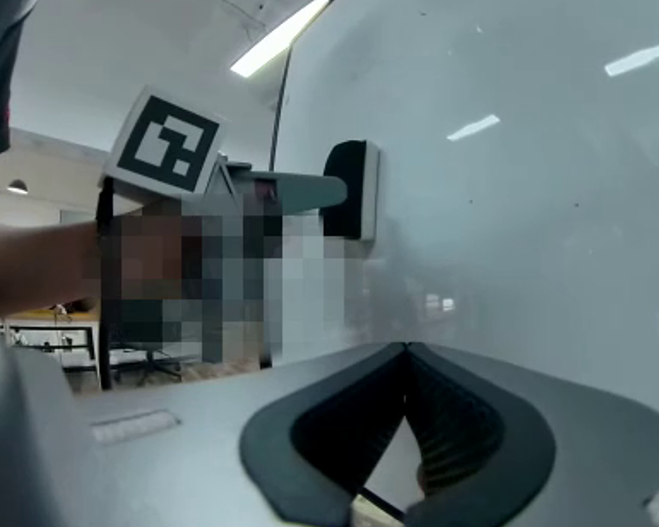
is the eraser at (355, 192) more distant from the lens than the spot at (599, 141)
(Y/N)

Y

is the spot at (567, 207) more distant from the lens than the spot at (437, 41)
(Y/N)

N

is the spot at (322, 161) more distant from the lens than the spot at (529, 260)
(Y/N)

Y

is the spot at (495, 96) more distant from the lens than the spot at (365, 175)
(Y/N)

N

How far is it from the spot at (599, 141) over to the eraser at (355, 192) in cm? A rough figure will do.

Approximately 23 centimeters.

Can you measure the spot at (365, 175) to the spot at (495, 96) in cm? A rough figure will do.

About 15 centimeters.

